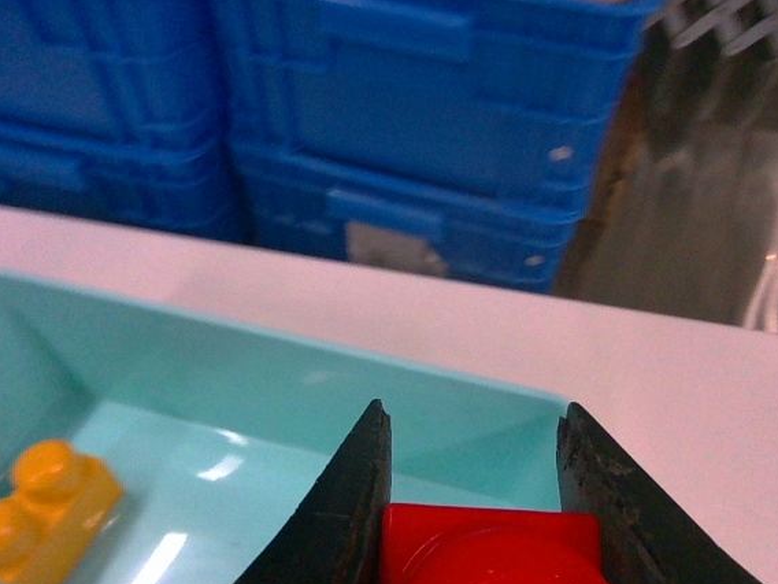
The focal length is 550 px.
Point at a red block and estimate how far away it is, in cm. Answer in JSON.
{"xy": [448, 558], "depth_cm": 6.7}
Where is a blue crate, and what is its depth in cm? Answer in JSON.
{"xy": [302, 198], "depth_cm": 48.5}
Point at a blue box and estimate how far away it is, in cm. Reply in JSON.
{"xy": [448, 81], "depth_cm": 37.4}
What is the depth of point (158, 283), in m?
0.41
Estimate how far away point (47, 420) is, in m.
0.32
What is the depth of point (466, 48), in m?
0.35
